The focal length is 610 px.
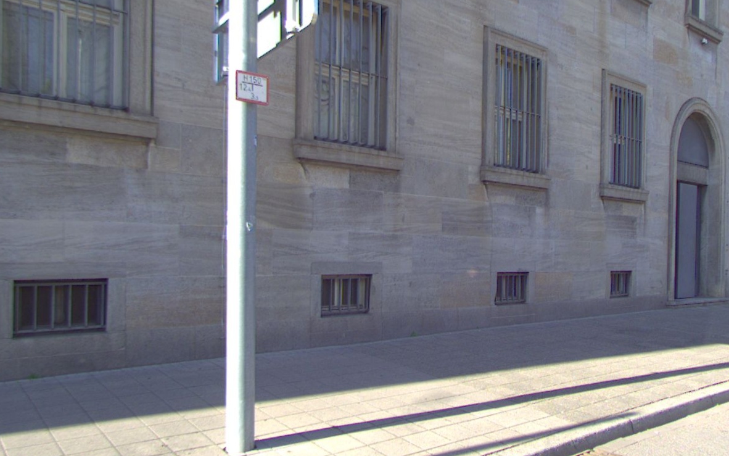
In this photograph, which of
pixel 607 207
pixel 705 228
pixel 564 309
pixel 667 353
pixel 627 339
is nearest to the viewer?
pixel 667 353

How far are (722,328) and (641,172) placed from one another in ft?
12.1

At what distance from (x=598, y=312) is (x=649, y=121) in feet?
13.8

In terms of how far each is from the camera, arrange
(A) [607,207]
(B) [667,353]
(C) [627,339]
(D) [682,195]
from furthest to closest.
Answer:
(D) [682,195] > (A) [607,207] > (C) [627,339] > (B) [667,353]

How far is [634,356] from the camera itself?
7508 mm

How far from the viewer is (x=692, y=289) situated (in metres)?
14.0

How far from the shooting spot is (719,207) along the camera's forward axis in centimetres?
1454

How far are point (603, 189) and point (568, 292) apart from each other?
7.06ft

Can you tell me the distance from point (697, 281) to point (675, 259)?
1564 millimetres

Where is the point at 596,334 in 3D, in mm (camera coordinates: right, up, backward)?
(3797, -1586, -9033)

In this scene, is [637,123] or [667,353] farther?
[637,123]

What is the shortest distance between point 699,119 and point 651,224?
3.64m

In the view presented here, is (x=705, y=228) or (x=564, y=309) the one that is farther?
(x=705, y=228)

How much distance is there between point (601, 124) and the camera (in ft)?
37.8

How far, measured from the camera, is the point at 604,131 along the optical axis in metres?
11.6

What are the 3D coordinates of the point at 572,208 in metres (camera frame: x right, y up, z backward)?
(4.16, 0.34, -11.04)

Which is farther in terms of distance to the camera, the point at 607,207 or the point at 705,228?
the point at 705,228

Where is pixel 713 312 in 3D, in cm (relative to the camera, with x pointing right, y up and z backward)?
(760, -169, -1197)

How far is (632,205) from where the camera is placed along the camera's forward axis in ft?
39.8

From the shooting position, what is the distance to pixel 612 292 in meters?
12.0

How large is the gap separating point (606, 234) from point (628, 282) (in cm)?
137

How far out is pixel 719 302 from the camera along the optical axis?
1389 cm

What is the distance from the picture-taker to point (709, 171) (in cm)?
1452
